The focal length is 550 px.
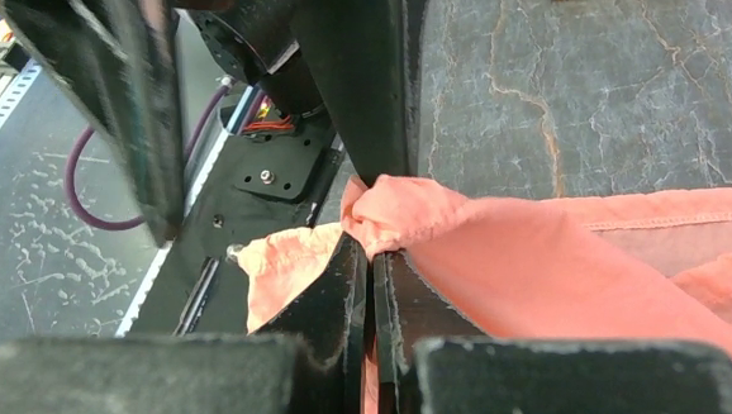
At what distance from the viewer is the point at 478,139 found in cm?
38.7

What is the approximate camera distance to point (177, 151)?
103mm

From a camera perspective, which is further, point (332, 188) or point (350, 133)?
point (332, 188)

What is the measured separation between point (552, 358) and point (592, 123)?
35.9 cm

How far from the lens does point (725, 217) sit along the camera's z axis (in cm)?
29.9

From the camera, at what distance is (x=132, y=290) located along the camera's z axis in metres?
0.445

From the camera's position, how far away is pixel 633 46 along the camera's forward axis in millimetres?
372

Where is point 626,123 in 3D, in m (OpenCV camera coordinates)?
(0.170, -0.055, 0.349)

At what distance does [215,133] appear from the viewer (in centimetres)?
49.1

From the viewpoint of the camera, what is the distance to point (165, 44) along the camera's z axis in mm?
99

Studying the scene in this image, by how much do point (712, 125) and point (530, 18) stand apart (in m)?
0.159

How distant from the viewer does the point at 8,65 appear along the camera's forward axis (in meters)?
0.681

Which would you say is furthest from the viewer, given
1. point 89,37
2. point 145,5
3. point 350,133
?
point 350,133

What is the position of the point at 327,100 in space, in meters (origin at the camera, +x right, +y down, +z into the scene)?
(-0.011, -0.032, 0.161)

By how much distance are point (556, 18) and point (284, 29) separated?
0.688ft

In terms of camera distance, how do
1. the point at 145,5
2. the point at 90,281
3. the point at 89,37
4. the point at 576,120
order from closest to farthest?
the point at 145,5
the point at 89,37
the point at 576,120
the point at 90,281

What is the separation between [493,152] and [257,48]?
0.172 metres

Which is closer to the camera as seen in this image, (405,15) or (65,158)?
(405,15)

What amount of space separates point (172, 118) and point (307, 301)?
0.042 m

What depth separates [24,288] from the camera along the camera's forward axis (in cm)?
49.6

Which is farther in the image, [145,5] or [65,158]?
[65,158]

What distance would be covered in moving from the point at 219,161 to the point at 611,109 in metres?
0.310

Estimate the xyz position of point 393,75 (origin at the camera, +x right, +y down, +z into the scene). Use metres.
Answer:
(0.007, -0.033, 0.134)
